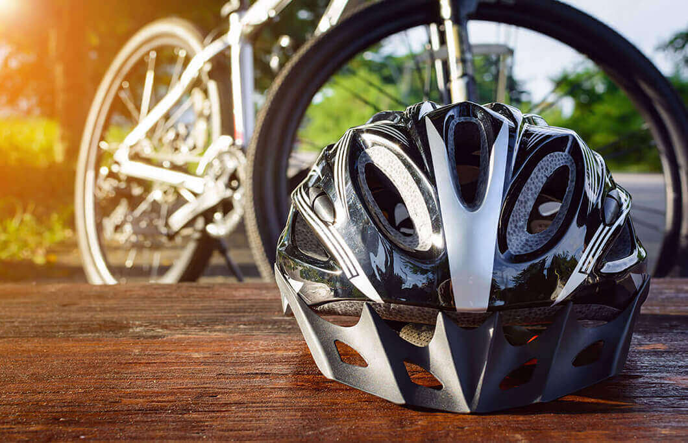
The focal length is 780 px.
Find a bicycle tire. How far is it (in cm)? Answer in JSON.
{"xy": [89, 151], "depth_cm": 183.8}
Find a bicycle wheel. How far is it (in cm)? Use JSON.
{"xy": [168, 144], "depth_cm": 179.1}
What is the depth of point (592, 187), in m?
0.941
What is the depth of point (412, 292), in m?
0.893
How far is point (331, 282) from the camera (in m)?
0.923
